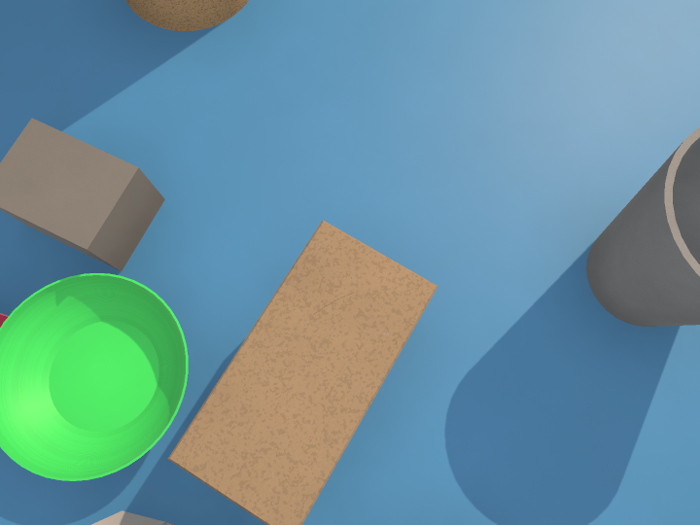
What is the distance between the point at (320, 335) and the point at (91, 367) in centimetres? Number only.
12.9
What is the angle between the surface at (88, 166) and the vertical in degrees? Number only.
90
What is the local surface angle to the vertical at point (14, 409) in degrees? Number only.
44
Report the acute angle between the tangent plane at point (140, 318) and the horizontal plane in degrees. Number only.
37
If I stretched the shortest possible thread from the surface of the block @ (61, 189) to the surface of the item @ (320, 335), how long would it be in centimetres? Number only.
8.8
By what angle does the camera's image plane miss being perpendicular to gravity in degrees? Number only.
15
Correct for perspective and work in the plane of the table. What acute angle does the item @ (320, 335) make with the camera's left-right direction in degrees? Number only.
59
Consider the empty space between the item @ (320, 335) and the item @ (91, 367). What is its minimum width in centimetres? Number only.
1.5
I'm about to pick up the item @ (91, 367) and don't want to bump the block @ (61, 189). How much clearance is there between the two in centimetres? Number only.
0.7
